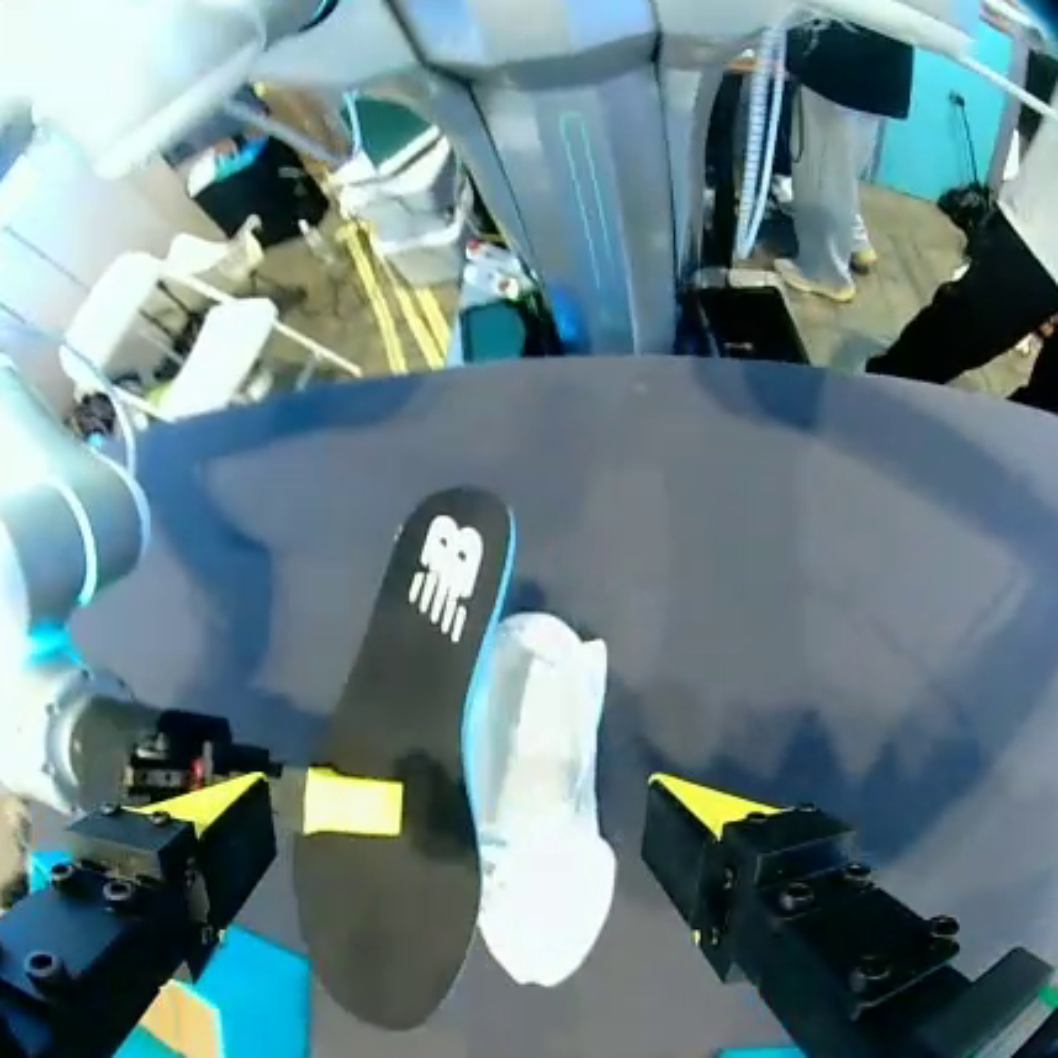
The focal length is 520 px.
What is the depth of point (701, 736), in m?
0.367
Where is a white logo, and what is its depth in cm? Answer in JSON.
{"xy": [452, 551], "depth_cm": 24.4}
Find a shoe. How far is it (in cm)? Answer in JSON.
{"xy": [787, 267], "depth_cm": 118.6}
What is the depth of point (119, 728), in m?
0.218
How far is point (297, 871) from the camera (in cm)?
20.8
